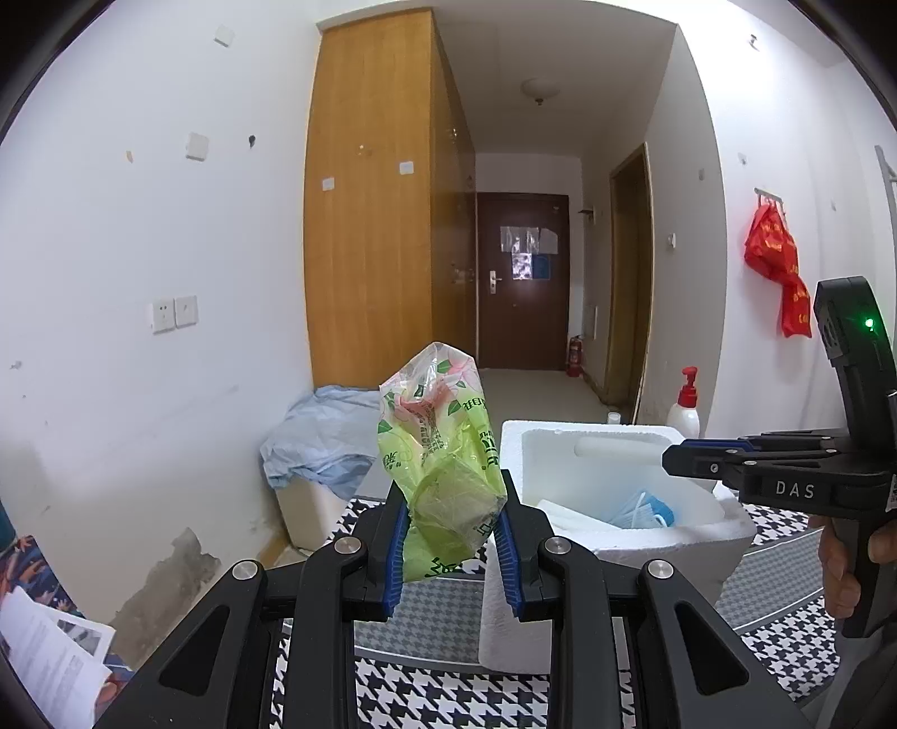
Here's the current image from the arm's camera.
the green plastic tissue pack seen at (x=440, y=449) aperture needed - 3.6 centimeters
the white foam box seen at (x=523, y=640) depth (from camera) - 19.1 centimeters
spatial distance the white foam box seen at (x=523, y=640) to the green plastic tissue pack seen at (x=440, y=449) - 18.5 centimeters
